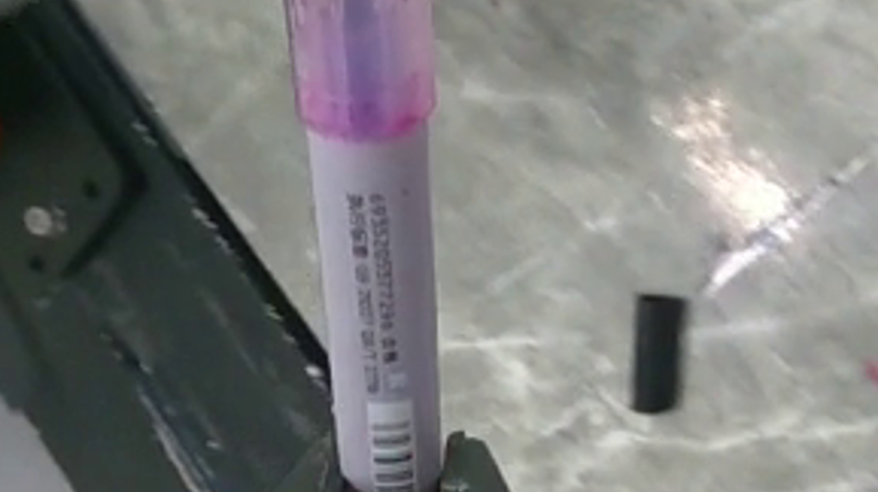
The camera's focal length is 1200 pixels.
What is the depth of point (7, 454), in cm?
45.7
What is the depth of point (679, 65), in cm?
30.2
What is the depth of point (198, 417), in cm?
40.2
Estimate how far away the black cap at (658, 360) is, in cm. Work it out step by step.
Real span ≈ 3.1 cm
Endpoints: (656, 412), (662, 297)
Span in pixels = √((662 - 656)² + (412 - 297)²) = 115 px
Distance = focal length · real span / span in pixels = 1200 · 3.1 / 115 = 32.3 cm
